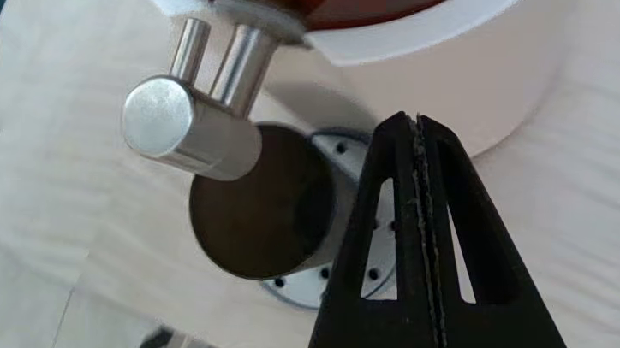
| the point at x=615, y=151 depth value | 36.0 cm |
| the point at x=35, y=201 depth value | 50.3 cm |
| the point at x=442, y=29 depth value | 17.6 cm |
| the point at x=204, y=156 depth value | 18.0 cm |
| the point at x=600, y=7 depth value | 37.5 cm |
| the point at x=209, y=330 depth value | 43.3 cm |
